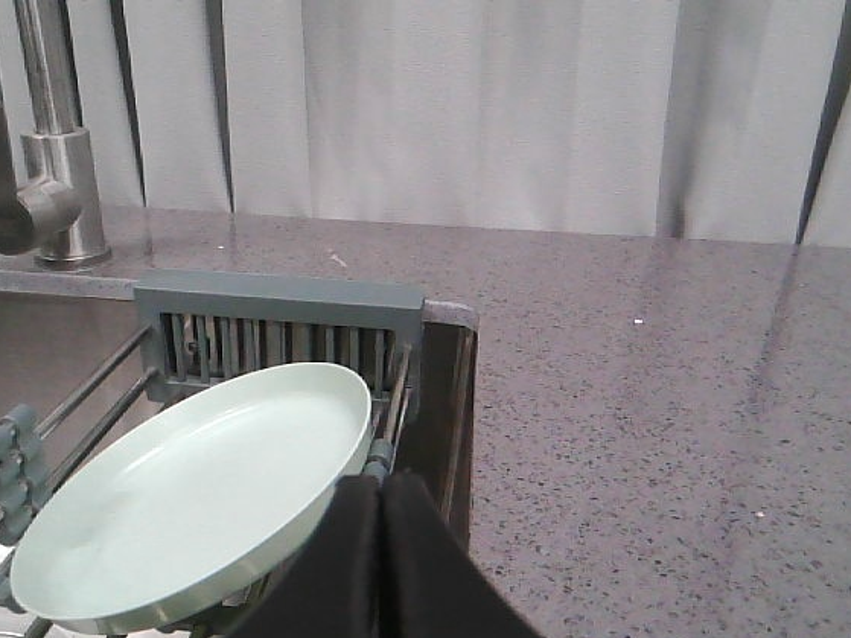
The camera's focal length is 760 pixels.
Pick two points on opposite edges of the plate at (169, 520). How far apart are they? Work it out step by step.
Actual size ≈ 17.1 cm
Edge pixels: (26, 610), (369, 395)
Size in pixels = √((369 − 26)² + (610 − 395)²) = 405 px
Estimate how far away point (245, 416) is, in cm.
43.6
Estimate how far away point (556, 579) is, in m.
0.265
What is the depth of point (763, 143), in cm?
58.2
